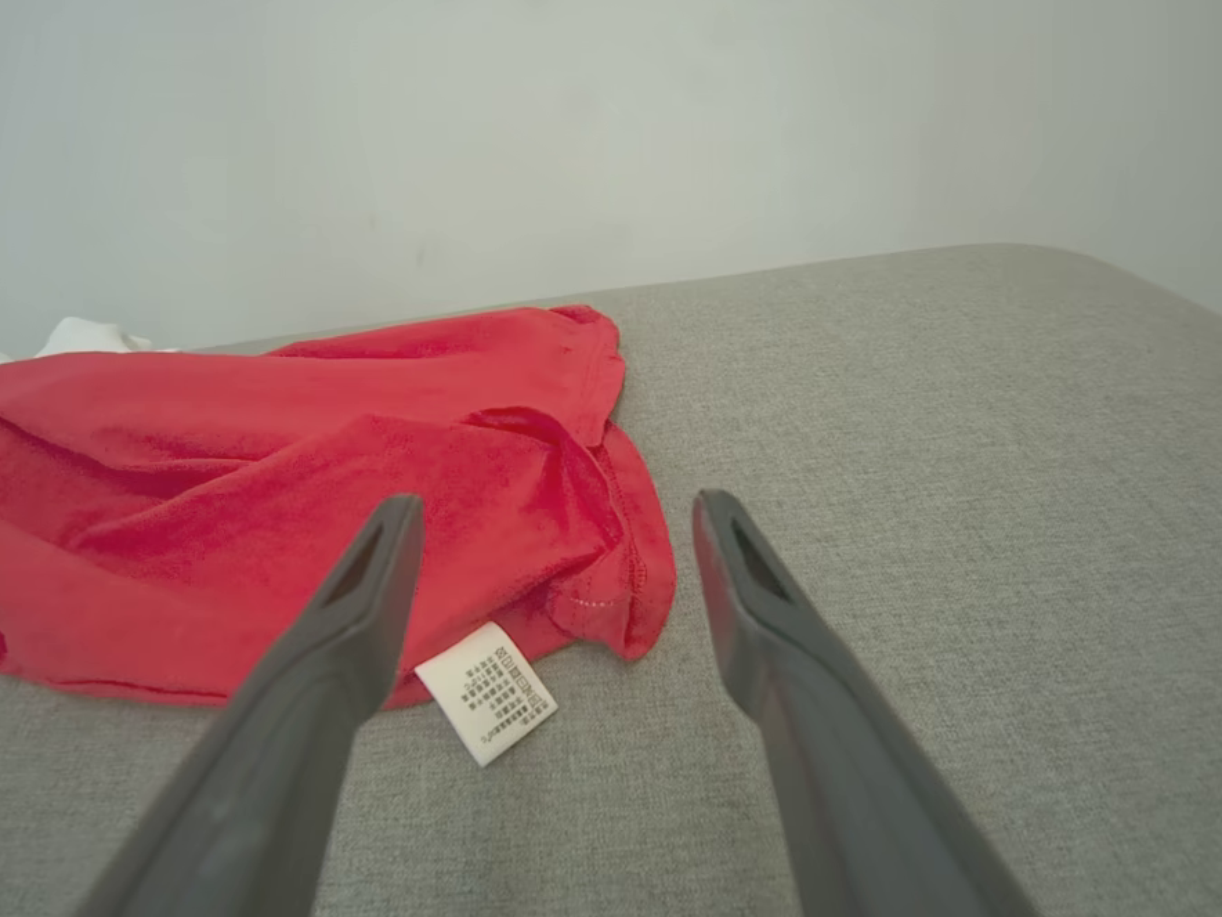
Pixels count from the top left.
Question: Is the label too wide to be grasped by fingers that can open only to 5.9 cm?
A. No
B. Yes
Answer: A

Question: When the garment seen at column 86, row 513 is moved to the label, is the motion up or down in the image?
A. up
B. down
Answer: B

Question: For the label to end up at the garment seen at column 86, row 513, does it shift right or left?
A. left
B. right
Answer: A

